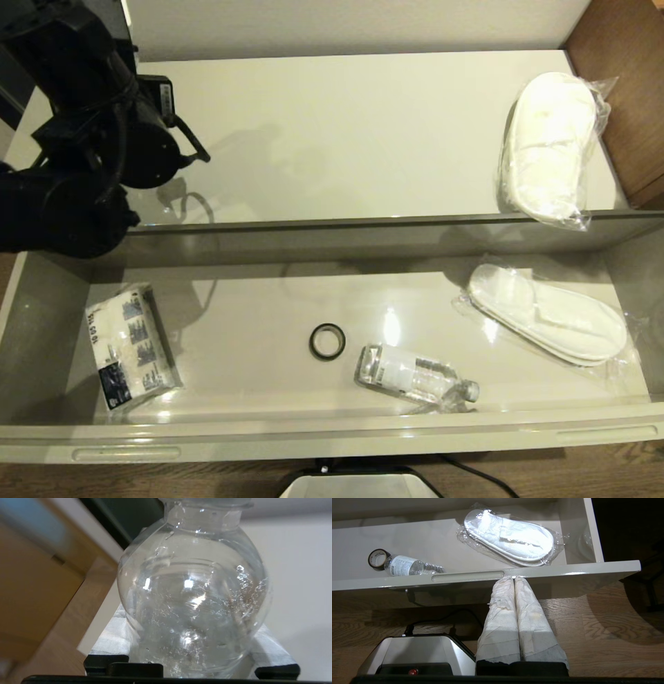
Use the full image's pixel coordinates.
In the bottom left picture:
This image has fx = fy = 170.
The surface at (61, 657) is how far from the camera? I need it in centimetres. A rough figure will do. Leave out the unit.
124

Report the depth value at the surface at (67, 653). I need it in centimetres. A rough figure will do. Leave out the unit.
124

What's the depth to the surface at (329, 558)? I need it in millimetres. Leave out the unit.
263

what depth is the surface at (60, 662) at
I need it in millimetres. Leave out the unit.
1216

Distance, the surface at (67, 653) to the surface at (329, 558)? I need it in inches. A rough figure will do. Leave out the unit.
58

